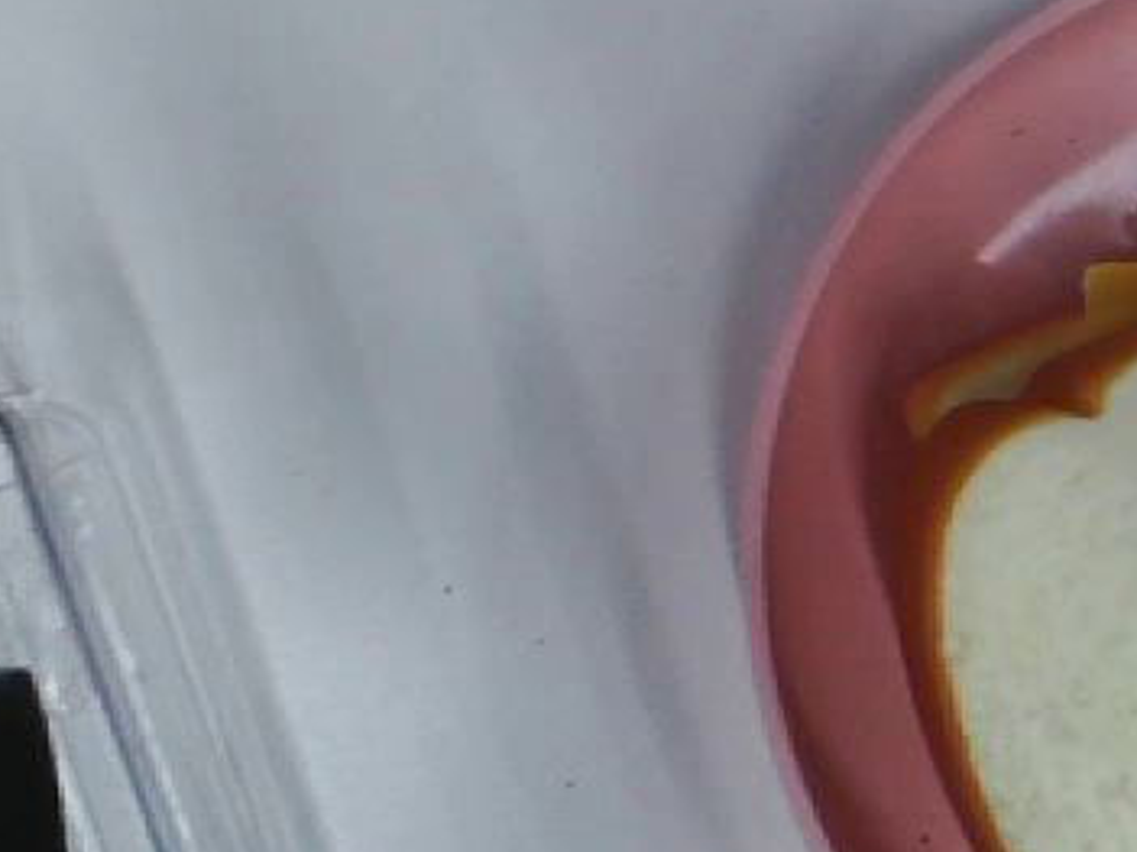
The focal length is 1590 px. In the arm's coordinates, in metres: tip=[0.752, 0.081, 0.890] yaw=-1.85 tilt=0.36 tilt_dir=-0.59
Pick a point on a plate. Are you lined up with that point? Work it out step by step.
Plate: pixel (1106, 131)
Where the gripper would land: (571, 509)
Gap right in the picture ≈ 0.092 m
Gap up in the picture ≈ 0.068 m
Picture right, in the arm's axes = (cos(yaw), sin(yaw)) = (cos(-1.85), sin(-1.85)) = (-0.276, -0.961)
Picture up, in the arm's axes = (-sin(yaw), cos(yaw)) = (0.961, -0.276)
Move = gap right × picture right + gap up × picture up = 0.092 × (-0.276, -0.961) + 0.068 × (0.961, -0.276) = (0.040, -0.107) m
Target = tip + move = (0.752, 0.081) + (0.040, -0.107) = (0.792, -0.026) m
Distance to move = √(0.040² + (-0.107)²) = 0.114 m
Lined up (within 0.02 m)? 0.114 ≥ 0.02, so no
